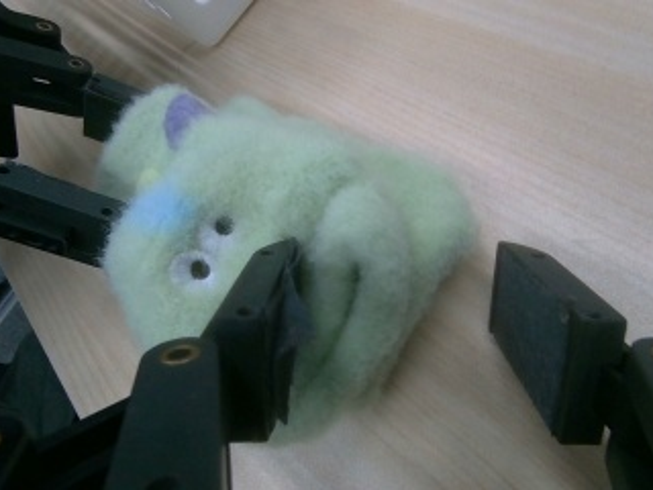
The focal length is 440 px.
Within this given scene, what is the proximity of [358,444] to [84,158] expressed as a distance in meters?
0.186

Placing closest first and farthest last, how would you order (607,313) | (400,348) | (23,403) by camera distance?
1. (607,313)
2. (400,348)
3. (23,403)

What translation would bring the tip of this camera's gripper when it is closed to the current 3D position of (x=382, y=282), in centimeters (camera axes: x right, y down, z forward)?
(-0.5, -0.1, -2.0)

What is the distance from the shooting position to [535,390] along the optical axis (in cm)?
7.6

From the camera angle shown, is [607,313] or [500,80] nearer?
[607,313]

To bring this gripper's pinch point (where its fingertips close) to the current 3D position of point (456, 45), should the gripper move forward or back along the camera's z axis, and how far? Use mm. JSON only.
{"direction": "forward", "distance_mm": 31}

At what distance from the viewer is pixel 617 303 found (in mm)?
99

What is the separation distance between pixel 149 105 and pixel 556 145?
4.51 inches

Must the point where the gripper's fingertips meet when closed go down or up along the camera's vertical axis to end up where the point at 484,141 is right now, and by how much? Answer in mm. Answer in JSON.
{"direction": "up", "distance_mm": 39}

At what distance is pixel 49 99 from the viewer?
6.43 inches

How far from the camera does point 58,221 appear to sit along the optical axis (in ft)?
0.408

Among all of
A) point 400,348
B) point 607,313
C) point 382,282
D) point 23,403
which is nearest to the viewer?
point 607,313

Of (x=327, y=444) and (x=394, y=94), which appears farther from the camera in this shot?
(x=394, y=94)

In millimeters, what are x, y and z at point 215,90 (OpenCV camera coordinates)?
(-47, -65, 191)

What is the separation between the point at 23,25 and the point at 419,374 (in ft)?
0.586

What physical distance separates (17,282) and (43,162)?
65 mm

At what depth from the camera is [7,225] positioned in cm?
12.3

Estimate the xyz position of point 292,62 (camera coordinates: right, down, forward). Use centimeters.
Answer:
(-1.3, -7.2, 17.5)

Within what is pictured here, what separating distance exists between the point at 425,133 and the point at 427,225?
5.2 centimetres

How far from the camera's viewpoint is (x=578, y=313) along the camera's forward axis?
65 mm

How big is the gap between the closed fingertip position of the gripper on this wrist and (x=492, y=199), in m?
0.038

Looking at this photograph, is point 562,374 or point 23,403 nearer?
point 562,374

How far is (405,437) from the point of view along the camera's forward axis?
0.111m

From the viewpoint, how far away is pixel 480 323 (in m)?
0.111

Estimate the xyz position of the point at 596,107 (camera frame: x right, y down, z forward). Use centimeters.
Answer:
(7.4, -3.8, 11.5)

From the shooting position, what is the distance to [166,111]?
123 millimetres

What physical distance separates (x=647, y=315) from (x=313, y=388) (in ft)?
0.253
